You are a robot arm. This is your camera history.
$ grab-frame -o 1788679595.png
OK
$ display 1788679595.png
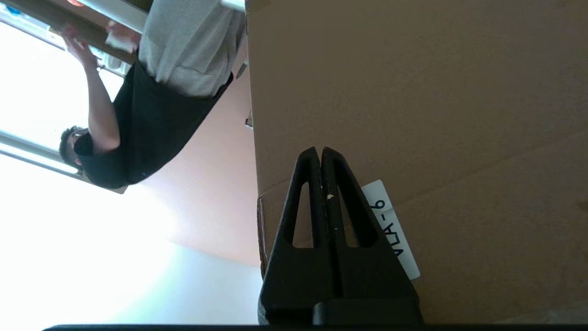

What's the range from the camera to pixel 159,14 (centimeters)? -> about 73.9 cm
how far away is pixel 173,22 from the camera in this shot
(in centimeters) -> about 74.0 cm
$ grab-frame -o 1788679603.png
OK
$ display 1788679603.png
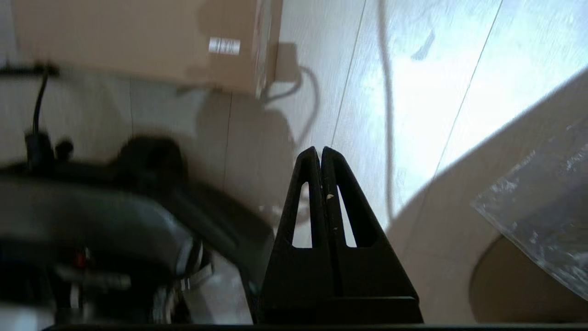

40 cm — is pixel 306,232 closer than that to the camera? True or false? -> false
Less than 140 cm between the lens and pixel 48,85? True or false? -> true
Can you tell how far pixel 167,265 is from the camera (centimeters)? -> about 40.0 cm
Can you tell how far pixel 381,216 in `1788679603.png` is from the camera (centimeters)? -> about 59.9 cm
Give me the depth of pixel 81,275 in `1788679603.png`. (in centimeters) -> about 43.0 cm
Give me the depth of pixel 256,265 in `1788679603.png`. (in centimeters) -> about 42.9 cm
